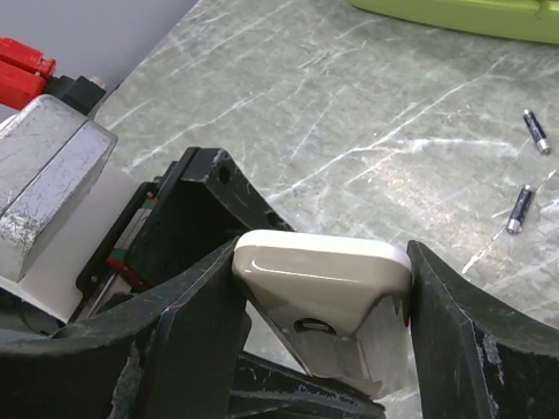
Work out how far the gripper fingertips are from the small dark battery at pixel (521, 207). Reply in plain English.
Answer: From the fingertips, the distance to the small dark battery at pixel (521, 207) comes to 28.0 cm.
